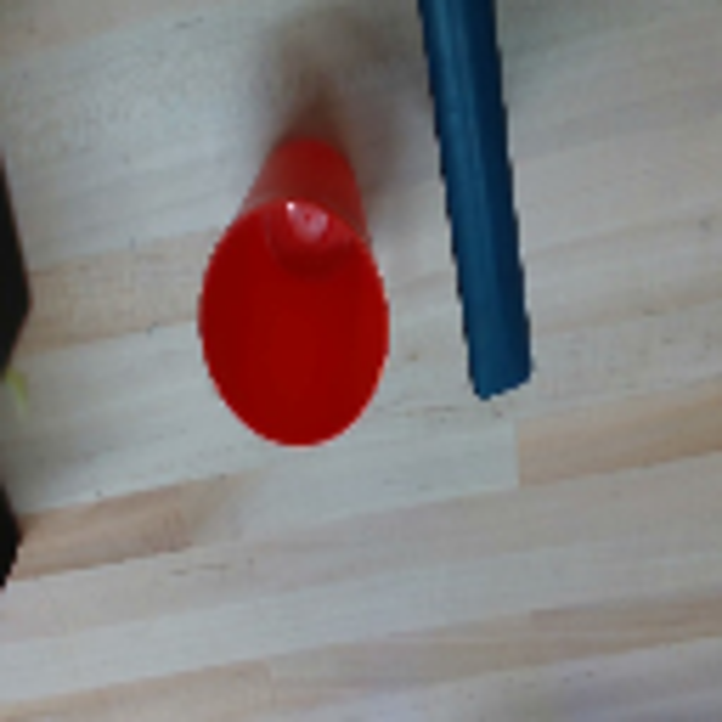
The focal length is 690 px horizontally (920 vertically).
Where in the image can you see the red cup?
[296, 318]

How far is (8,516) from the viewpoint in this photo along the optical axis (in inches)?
14.66

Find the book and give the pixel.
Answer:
(476, 188)
